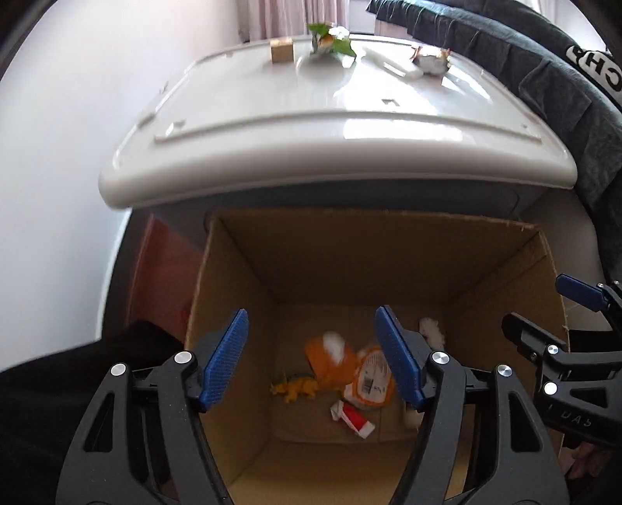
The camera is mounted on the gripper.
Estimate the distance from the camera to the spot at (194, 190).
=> Around 6.5 inches
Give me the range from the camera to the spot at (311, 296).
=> Around 15.6 inches
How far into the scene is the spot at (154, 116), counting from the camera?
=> Around 8.9 inches
